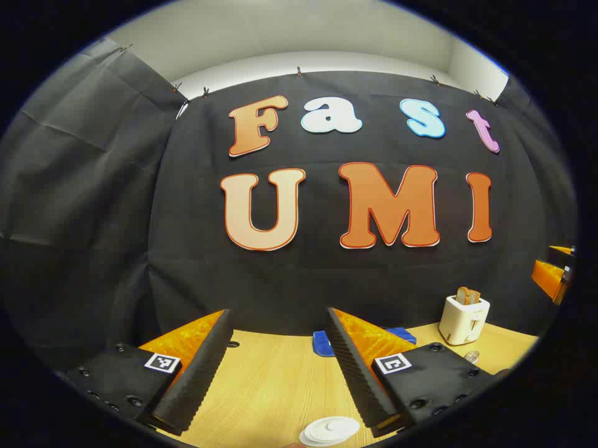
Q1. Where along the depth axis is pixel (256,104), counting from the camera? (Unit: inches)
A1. Depth: 30.2 inches.

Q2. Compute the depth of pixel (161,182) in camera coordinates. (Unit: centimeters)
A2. It's about 69.1 centimeters away.

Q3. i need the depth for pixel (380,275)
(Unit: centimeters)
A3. Roughly 62.2 centimeters from the viewpoint.

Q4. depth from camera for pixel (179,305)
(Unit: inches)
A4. It's roughly 25.8 inches from the lens.

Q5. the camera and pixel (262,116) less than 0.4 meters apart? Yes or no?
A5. no

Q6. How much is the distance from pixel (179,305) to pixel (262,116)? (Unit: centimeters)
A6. Around 99.7 centimeters.

